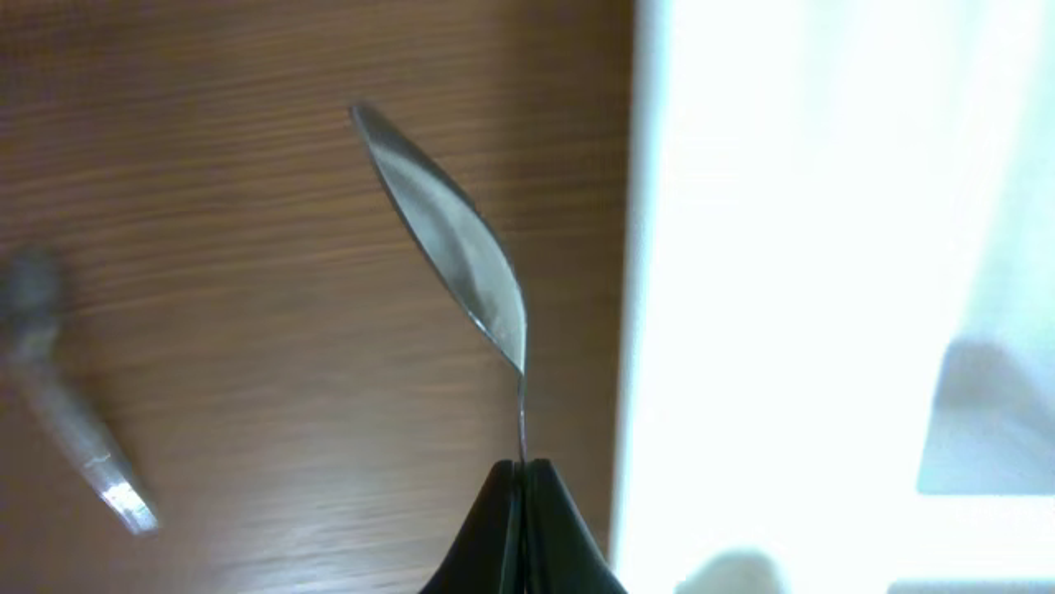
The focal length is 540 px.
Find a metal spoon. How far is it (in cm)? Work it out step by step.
Position in the image: (78, 431)
Endpoints: (11, 263), (107, 503)
Size in the image = sqrt((107 - 11)^2 + (503 - 263)^2) = 258 px
Physical size: about 10.9 cm
Distance from the camera = focal length * physical size / size in the image = 540 * 10.9 / 258 = 22.8 cm
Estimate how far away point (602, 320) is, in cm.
21.5
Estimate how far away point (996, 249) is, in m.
0.206
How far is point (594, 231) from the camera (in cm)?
20.5
